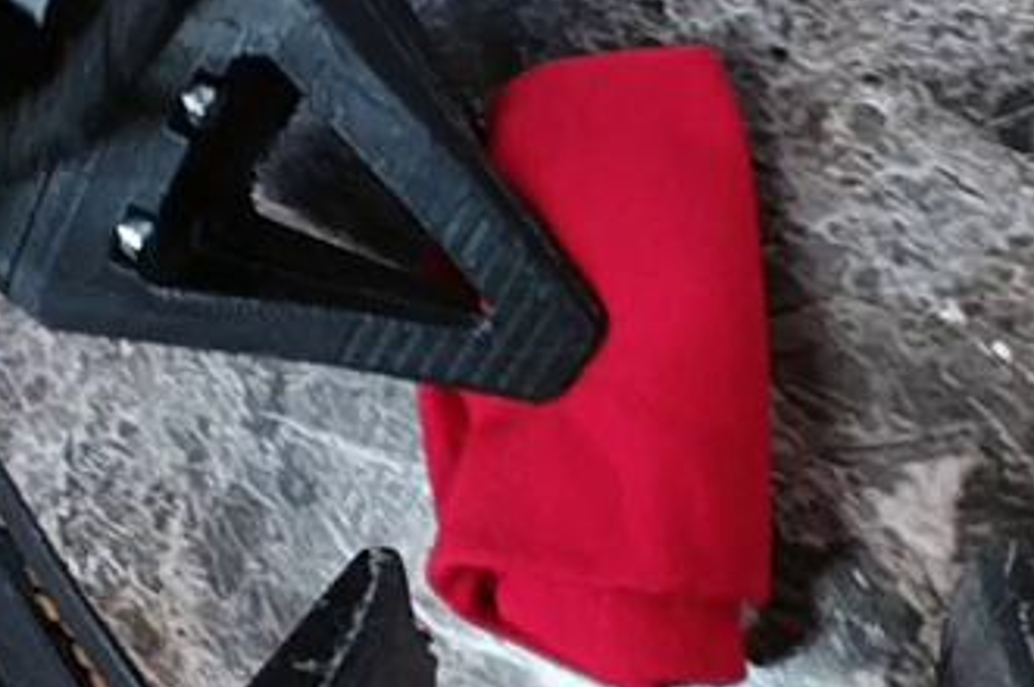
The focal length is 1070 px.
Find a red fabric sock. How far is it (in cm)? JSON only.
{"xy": [601, 510], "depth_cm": 13.3}
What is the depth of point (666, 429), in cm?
13.7
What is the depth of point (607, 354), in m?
0.143
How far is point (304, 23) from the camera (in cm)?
12.5
